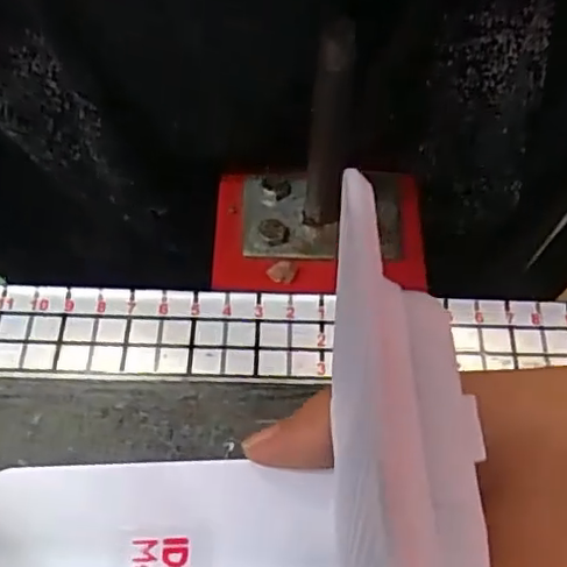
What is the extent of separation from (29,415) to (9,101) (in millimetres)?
107

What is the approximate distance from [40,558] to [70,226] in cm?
17.9

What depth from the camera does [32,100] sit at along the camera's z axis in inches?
9.82

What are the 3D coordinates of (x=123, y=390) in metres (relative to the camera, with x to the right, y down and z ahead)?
(-0.047, 0.032, 0.210)

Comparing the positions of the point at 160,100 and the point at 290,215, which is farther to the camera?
the point at 160,100

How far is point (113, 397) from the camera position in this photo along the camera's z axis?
8.23 inches

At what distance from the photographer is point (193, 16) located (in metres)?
0.330

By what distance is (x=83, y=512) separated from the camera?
0.596 ft

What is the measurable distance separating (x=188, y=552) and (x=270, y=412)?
4.9 centimetres

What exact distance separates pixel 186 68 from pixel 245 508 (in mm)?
219

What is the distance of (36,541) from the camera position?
0.177 meters

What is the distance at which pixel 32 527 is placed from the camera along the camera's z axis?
0.179m

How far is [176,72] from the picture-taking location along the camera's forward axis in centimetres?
33.1

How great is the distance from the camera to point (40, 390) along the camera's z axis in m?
0.211

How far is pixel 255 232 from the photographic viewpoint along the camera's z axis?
272mm

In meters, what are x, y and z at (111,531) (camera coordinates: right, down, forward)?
(-0.044, 0.064, 0.179)

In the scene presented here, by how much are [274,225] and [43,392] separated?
0.105 metres

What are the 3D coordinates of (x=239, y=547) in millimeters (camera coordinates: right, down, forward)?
(-11, 67, 175)

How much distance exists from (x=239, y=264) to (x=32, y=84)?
0.090m
